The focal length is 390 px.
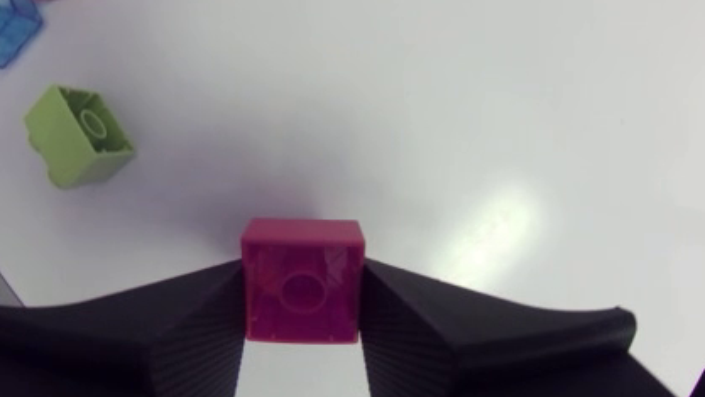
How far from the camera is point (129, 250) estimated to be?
0.135 meters

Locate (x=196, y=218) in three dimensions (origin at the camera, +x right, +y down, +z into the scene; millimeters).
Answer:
(-58, 8, 135)

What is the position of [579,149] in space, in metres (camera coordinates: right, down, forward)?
(0.100, -0.019, 0.147)

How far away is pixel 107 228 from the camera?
0.132 m

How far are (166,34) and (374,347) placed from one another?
12.8cm

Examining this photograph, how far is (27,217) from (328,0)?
6.33 inches

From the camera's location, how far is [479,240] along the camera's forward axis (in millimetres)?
148

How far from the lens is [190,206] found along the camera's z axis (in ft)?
0.441

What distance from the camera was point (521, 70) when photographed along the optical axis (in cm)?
13.9

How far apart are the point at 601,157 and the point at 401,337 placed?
139 mm

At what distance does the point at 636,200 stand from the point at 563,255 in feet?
0.175

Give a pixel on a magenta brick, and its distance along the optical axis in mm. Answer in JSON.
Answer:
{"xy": [303, 274], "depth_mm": 94}

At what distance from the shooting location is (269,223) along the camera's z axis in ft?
0.341

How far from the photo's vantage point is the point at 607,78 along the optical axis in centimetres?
14.4

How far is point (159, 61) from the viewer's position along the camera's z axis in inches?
4.93
